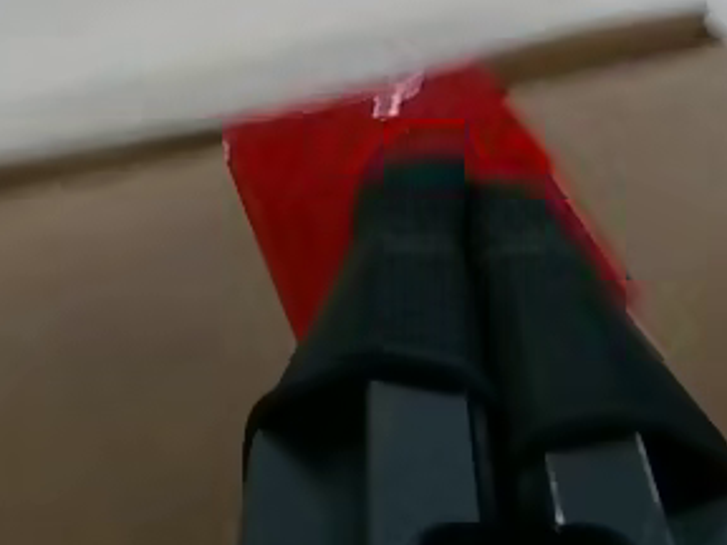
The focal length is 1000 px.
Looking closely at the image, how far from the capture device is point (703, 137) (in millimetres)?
146

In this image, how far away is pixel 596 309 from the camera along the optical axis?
7.2 centimetres

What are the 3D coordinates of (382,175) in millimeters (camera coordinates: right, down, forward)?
(2, -9, 89)

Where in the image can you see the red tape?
[334,187]

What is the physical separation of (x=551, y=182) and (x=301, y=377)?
0.08 m

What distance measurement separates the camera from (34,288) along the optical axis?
0.12 metres

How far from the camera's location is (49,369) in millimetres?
110

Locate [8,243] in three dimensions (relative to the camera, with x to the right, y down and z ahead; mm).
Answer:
(-44, -4, 123)

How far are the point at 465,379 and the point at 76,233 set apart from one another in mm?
70

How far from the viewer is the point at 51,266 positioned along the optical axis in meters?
0.12

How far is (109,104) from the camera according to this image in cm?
22.8

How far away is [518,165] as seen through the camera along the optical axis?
0.13 meters

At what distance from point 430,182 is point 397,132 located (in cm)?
4.6

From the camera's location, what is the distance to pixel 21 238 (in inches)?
4.82
